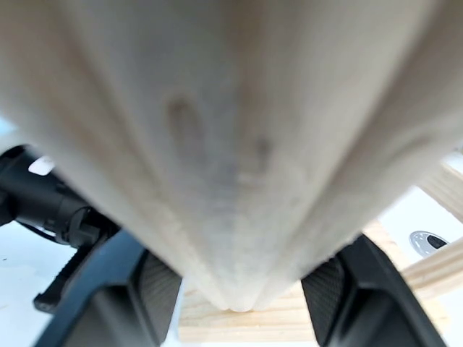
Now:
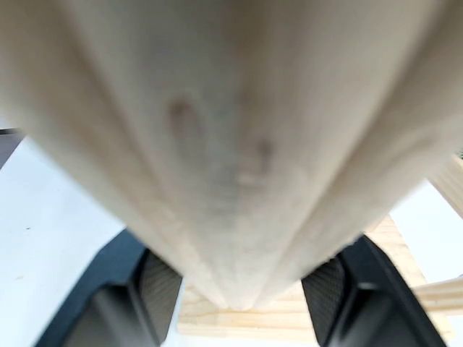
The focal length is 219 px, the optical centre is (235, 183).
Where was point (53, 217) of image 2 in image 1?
[31, 243]
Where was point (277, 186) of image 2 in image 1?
moved
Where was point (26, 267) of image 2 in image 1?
[10, 292]
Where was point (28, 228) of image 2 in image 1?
[5, 257]
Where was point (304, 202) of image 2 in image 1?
moved
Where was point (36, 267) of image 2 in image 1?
[21, 291]
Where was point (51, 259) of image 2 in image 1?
[36, 281]
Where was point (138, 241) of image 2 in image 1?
on the gripper
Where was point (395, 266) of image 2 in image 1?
on the gripper
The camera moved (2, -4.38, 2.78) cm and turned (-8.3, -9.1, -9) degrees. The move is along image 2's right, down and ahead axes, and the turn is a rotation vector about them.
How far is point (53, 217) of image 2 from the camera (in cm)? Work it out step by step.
Match in image 1: (31, 243)
Lens distortion: small
Corrected for the turn = (31, 243) rotated by (8.3, 9.1, 9) degrees = (87, 180)
Shift in y = 180 - 217 = -37 px
Pixels from centre = 180 - 183 = -3 px
Depth = (focal length * move down - pixels from centre * move ahead) / shift = (219 * (-4.38) - (-3) * 2.78) / (-37) = (-959.22 - (-8.34)) / (-37) = -950.88 / (-37) = 25.7 cm
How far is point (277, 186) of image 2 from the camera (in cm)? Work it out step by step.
Match in image 1: it moved, so can't triangulate
Depth by eye ≈ 4.9 cm
